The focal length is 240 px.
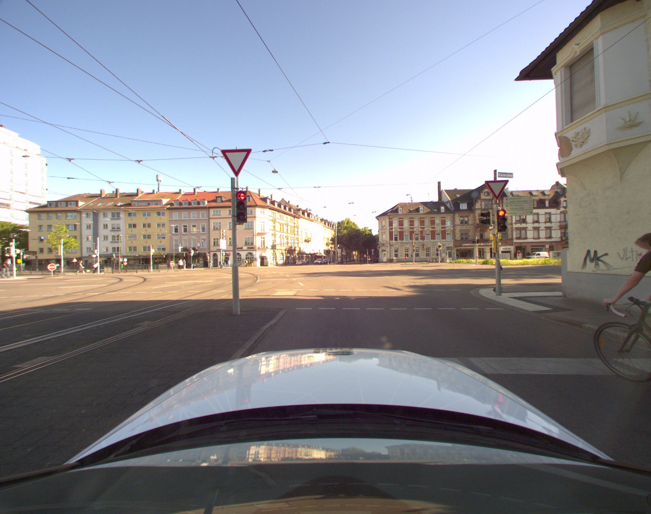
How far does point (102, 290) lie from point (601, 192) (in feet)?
66.2

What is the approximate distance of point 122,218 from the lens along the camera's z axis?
58.5 meters

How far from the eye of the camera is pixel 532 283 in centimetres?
1242

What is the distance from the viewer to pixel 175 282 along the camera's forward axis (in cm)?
1560

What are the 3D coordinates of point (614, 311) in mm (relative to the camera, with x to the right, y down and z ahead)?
(3427, 668, 2934)

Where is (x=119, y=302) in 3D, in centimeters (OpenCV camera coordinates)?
(-718, 160, 832)

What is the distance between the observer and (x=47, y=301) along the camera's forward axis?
9168mm

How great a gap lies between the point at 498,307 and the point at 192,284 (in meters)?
14.6

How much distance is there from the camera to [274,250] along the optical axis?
5849 centimetres

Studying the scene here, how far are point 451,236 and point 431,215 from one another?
6.96 m

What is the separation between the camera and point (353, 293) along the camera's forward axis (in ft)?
31.8

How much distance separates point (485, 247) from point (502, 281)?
51721mm

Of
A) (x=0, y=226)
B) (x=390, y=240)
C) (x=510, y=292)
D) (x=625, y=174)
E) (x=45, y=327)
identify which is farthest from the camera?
(x=0, y=226)

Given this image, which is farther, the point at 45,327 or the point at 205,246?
the point at 205,246

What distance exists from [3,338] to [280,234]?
203 ft

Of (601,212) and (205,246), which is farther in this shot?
(205,246)

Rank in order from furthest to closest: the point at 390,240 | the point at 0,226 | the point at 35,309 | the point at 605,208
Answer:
the point at 0,226, the point at 390,240, the point at 35,309, the point at 605,208

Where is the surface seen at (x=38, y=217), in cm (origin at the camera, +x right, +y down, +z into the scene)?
(-7057, -915, 5903)

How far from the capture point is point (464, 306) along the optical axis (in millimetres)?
7288

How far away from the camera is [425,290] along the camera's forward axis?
10.5 meters

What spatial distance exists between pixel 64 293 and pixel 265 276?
10.7 metres

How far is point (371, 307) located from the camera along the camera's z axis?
719cm

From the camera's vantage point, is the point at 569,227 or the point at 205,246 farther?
the point at 205,246
